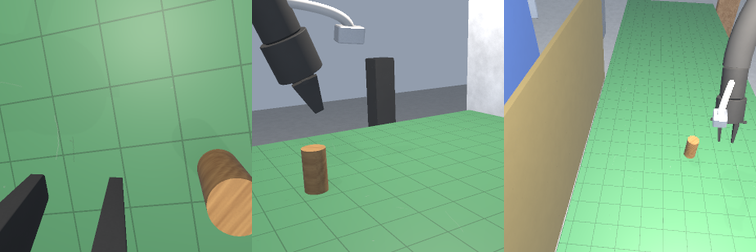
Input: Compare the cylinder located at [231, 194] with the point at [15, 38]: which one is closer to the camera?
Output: The cylinder located at [231, 194].
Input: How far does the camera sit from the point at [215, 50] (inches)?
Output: 7.1 inches.
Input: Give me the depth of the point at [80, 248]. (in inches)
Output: 9.2 inches.
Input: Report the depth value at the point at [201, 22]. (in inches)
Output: 7.0 inches.
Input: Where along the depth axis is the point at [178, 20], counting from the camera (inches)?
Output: 7.2 inches.
